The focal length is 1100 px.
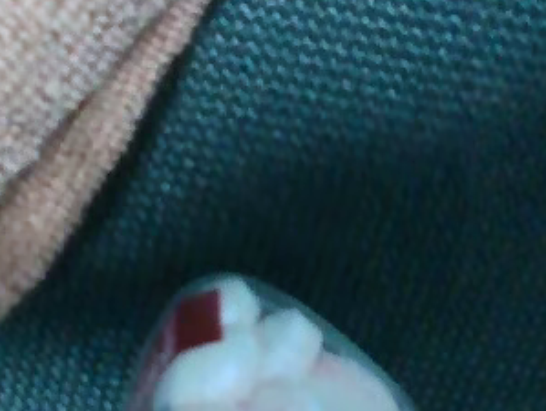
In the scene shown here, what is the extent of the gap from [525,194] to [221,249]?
3.6cm

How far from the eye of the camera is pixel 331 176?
129 mm

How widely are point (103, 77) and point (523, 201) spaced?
0.06 meters

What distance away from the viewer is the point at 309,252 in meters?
0.13

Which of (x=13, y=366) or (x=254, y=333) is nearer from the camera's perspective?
(x=254, y=333)

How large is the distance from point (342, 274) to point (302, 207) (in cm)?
1.0

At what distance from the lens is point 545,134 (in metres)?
0.13

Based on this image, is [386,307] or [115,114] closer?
[115,114]

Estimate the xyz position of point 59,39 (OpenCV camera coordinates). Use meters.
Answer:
(-0.018, -0.014, 0.095)

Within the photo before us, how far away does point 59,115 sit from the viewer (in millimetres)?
99

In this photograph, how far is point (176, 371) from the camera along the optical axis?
0.10 m

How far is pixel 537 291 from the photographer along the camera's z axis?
137mm

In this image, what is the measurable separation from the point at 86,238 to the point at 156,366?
1.06 inches

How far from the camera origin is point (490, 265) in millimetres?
135

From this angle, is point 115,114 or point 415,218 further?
point 415,218

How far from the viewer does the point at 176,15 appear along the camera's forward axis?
0.357 ft

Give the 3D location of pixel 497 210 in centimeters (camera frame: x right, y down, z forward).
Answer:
(2.7, 0.1, 13.2)

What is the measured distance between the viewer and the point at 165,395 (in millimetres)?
103

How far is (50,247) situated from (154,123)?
0.02 metres

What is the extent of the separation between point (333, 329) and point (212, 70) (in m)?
0.03

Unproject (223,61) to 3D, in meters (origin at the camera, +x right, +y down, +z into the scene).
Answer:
(-0.005, -0.016, 0.123)
